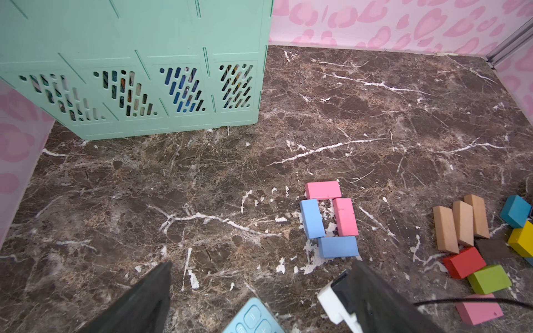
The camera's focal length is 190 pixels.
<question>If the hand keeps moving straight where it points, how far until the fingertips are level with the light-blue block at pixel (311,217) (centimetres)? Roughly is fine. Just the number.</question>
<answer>18</answer>
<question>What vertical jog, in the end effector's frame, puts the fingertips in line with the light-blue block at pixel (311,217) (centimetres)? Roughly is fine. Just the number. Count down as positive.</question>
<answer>13</answer>
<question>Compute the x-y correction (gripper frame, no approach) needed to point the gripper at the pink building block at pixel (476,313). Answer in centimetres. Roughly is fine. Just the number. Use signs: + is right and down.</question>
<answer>33, 23</answer>
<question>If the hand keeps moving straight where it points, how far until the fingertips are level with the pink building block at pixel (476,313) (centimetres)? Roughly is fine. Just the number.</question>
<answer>10</answer>
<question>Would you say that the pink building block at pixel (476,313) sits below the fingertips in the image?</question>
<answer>yes</answer>
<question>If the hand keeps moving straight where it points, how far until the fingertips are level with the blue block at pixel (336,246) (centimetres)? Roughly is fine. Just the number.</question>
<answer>15</answer>
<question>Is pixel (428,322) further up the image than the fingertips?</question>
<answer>no</answer>
